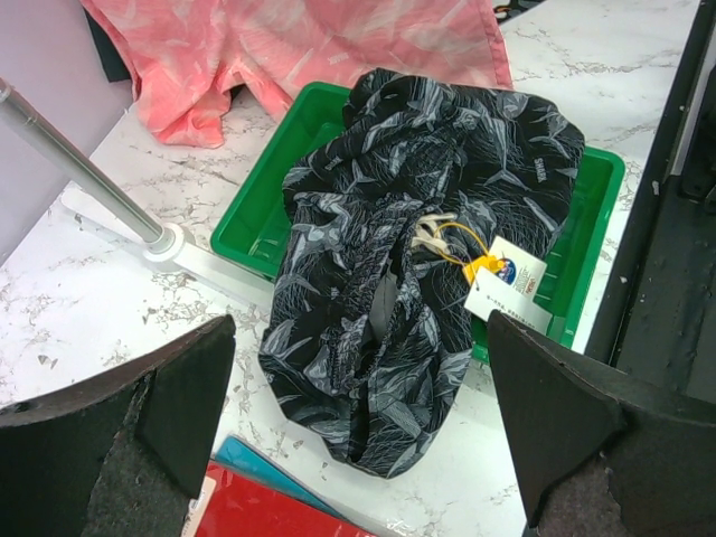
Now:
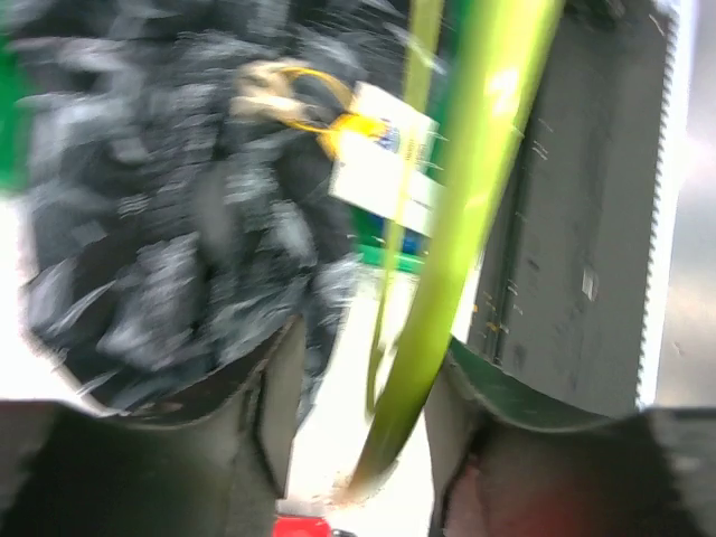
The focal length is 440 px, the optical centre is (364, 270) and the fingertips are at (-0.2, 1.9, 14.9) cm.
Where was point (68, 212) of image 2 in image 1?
[295, 292]
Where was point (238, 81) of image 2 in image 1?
[412, 226]
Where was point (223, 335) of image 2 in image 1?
[371, 385]
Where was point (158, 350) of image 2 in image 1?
[332, 383]
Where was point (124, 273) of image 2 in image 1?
[326, 331]
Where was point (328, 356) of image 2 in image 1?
[439, 418]
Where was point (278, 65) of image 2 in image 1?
[439, 218]
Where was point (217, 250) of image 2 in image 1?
[381, 328]
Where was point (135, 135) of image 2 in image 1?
[340, 252]
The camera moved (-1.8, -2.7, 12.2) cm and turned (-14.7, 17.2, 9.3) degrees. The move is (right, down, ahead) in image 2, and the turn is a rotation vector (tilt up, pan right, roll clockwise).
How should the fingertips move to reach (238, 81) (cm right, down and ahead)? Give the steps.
Match in image 1: (412, 226)
Lens distortion: small, but there's too little parallax to triangulate reliably
Depth ≈ 27.2 cm
Right of the camera = (x − centre x) × depth ÷ focal length = (238 − 364) × 27.2 ÷ 440 = -7.8 cm
Down from the camera = (y − centre y) × depth ÷ focal length = (81 − 270) × 27.2 ÷ 440 = -11.7 cm
Offset = (right, down, depth) − fingertips = (-7.8, -11.7, 27.2) − (-0.2, 1.9, 14.9) = (-7.6, -13.6, 12.3) cm
Between the fingers? no
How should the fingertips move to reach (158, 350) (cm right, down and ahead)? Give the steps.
Match in image 1: (332, 383)
Lens distortion: small
Corrected for the turn = (332, 383) rotated by (14.7, -17.2, -9.3) degrees = (206, 286)
Shift in y = 286 − 350 = -64 px
Pixels from centre = 286 − 270 = 16 px
Depth = (focal length × move down − pixels from centre × move ahead) ÷ shift = (440 × (-2.7) − 16 × 12.2) ÷ (-64) = (-1188 − 195.2) ÷ (-64) = -1383.2 ÷ (-64) = 21.6 cm
Right of the camera = (x − centre x) × depth ÷ focal length = (158 − 364) × 21.6 ÷ 440 = -10.1 cm
Down from the camera = (y − centre y) × depth ÷ focal length = (350 − 270) × 21.6 ÷ 440 = 3.9 cm
Offset = (right, down, depth) − fingertips = (-10.1, 3.9, 21.6) − (-0.2, 1.9, 14.9) = (-9.9, 2.0, 6.7) cm
Between the fingers? no
